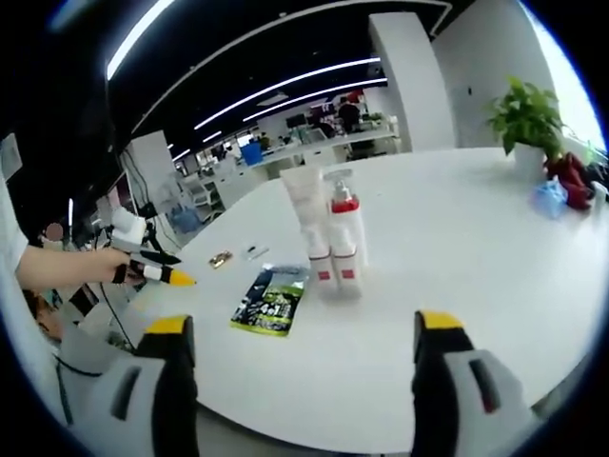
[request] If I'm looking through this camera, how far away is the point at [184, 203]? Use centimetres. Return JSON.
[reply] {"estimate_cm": 350.7}
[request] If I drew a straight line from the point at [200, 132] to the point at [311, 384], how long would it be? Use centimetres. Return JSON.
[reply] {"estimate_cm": 652.6}
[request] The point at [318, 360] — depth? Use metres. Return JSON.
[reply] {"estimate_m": 0.200}
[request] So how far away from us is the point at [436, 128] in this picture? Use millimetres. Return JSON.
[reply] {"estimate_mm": 1933}
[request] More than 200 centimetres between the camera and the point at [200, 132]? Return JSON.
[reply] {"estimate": true}
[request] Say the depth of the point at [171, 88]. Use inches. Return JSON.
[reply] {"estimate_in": 86.6}
